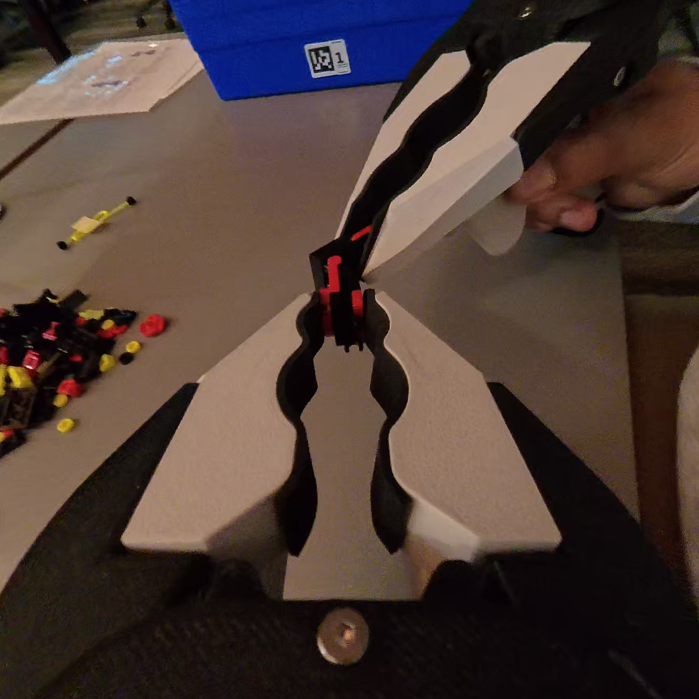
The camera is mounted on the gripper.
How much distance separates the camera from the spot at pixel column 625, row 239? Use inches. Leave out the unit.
45.3
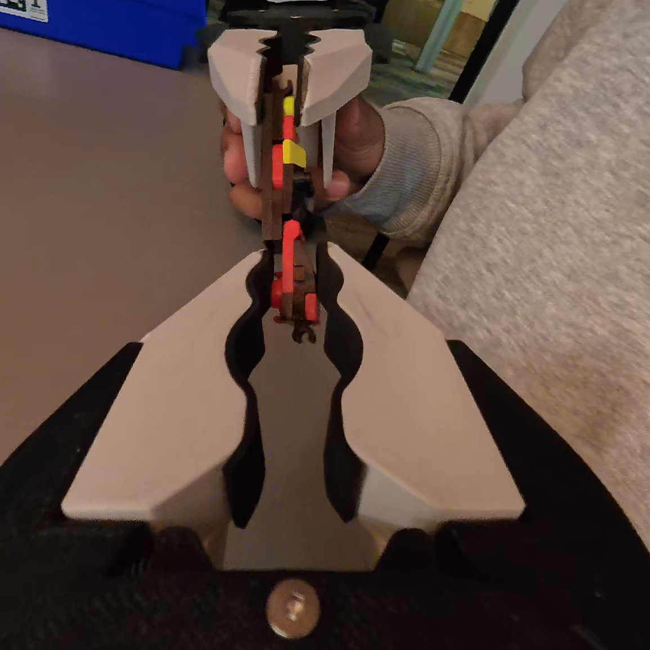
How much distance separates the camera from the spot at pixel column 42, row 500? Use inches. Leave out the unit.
2.5
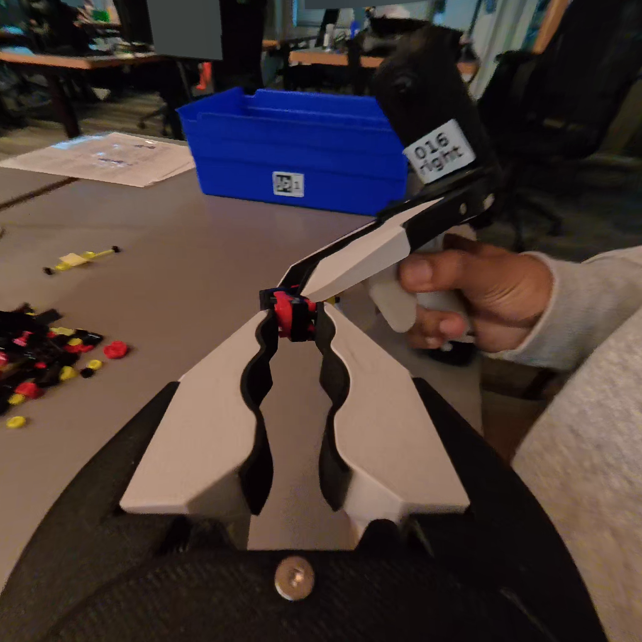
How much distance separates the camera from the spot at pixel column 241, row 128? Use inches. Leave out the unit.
16.7
